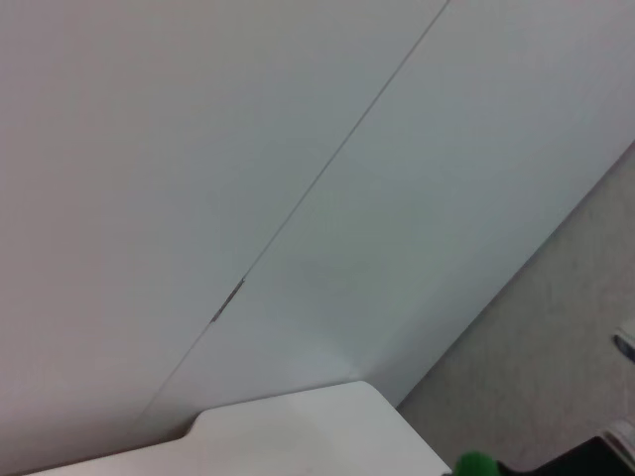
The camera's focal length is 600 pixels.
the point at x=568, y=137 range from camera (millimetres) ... 771
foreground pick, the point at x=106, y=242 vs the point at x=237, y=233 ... point at x=106, y=242
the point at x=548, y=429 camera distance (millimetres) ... 1091
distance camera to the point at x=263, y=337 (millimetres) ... 564
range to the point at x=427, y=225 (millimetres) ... 647
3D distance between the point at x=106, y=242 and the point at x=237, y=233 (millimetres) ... 100
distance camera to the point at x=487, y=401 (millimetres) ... 1155
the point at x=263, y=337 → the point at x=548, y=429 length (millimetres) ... 747
